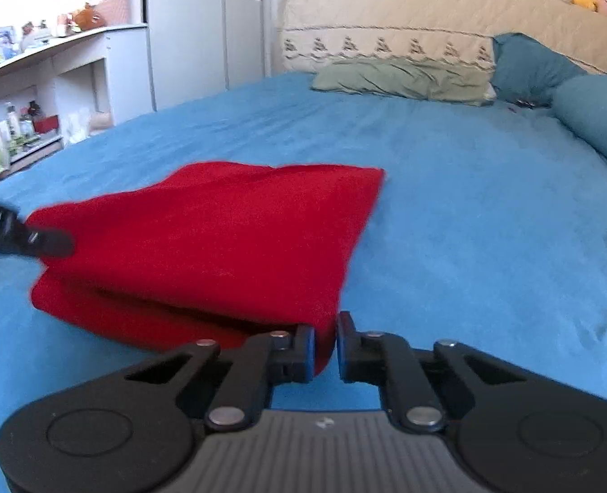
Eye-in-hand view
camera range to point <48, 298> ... 16.4cm
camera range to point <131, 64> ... 80.2cm
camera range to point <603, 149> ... 51.8cm
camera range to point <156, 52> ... 89.6cm
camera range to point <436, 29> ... 112.4cm
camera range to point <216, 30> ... 117.1cm
